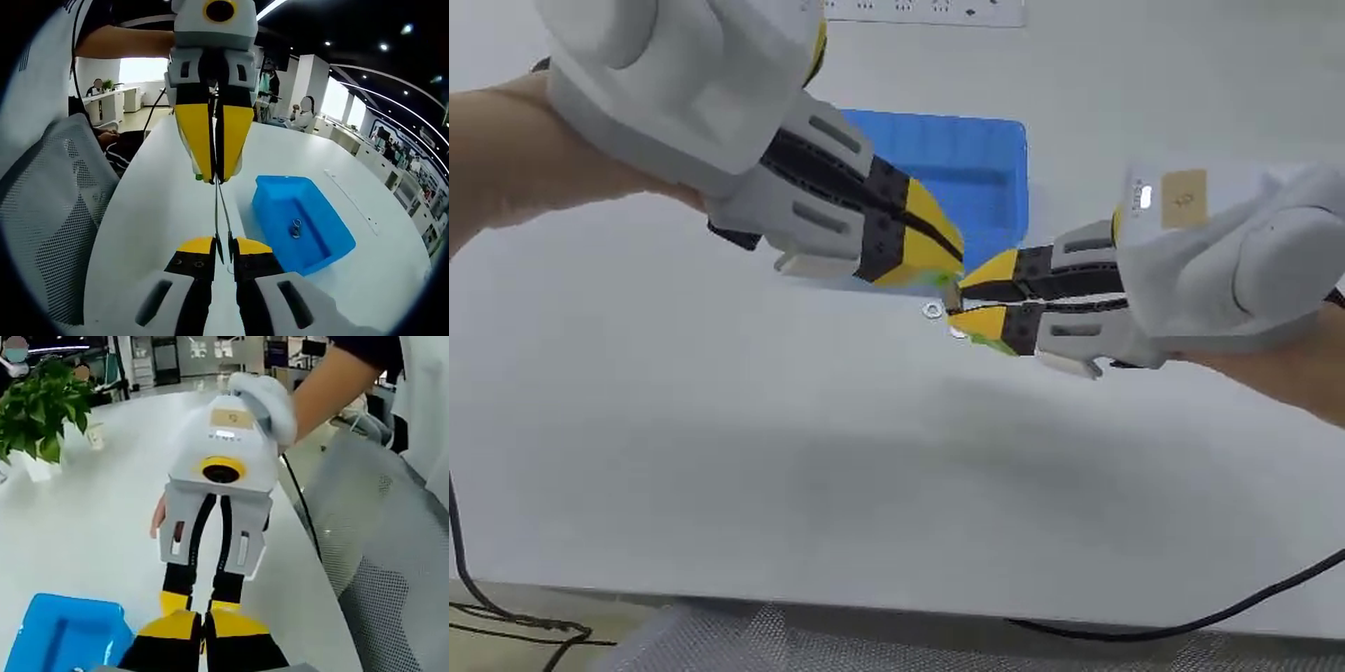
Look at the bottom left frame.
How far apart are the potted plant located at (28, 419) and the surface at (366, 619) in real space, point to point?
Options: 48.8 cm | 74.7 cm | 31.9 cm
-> 74.7 cm
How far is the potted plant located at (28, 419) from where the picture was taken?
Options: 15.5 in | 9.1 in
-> 15.5 in
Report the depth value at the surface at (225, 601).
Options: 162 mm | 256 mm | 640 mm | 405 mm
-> 162 mm
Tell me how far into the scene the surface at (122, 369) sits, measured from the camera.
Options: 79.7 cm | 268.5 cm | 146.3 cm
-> 146.3 cm
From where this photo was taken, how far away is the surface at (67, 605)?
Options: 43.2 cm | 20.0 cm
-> 20.0 cm
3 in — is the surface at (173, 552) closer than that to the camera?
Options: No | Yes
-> No
